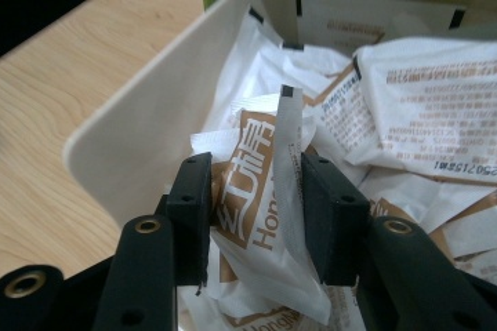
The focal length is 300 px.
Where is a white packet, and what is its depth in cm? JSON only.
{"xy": [439, 82], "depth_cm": 9.7}
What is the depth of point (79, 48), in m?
0.346
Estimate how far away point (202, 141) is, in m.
0.109
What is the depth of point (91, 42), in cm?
35.1
